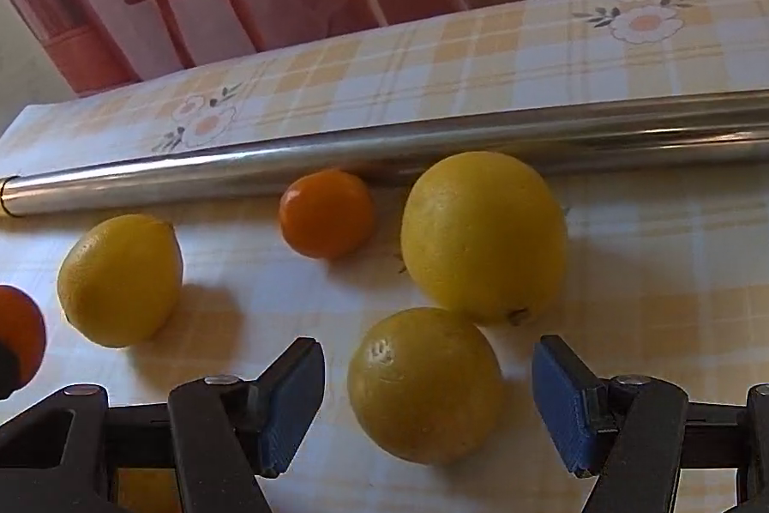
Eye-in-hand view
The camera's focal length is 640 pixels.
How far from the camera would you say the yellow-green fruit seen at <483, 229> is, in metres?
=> Depth: 0.189 metres.
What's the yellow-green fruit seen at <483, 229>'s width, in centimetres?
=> Best guess: 5.2 centimetres.
